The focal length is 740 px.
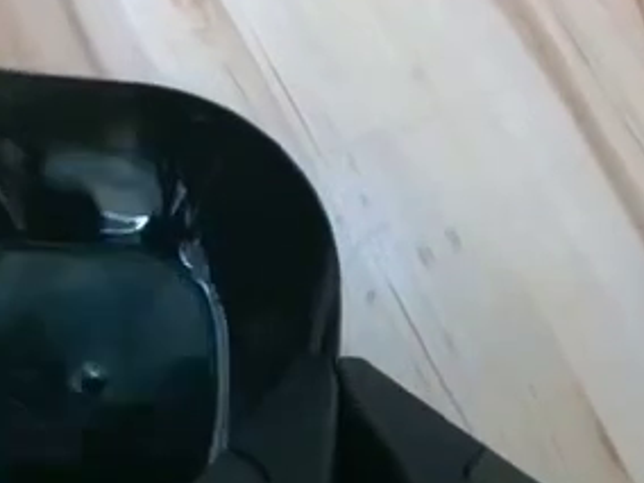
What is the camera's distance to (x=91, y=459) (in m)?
0.124

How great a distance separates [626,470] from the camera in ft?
0.442

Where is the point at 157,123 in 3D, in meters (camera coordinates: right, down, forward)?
(-0.030, -0.021, 0.132)

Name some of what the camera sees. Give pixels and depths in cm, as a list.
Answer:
- black mini shaped plate (48, 370): 12.7 cm

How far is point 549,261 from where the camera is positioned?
0.142 meters

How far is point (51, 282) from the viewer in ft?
0.426

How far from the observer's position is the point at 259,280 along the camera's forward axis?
13.3 centimetres

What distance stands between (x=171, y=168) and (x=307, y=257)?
2.9cm

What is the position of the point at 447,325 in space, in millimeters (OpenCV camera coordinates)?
(23, 15, 137)

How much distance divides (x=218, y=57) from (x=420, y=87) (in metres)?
0.040

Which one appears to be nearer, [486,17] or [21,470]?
[21,470]

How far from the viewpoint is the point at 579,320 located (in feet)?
0.460

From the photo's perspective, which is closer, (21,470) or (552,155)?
(21,470)

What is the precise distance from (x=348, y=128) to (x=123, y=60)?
1.79 inches

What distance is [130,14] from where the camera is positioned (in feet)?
0.474

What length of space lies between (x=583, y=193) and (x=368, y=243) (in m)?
0.043

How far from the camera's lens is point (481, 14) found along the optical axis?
0.154 meters
